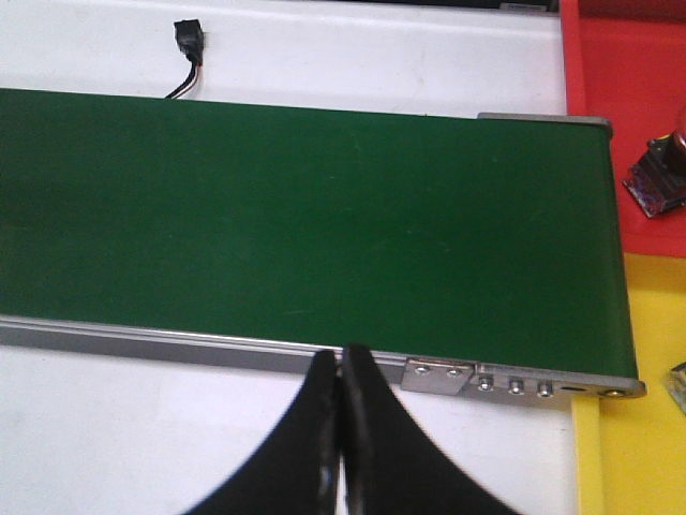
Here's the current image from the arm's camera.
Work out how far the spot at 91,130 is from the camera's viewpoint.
About 32.7 centimeters.
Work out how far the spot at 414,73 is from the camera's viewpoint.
About 42.7 centimeters.
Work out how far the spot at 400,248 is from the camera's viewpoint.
About 28.6 centimeters.
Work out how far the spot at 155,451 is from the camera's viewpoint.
About 31.3 centimeters.
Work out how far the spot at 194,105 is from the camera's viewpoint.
About 33.3 centimeters.
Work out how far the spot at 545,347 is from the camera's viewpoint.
About 25.9 centimeters.
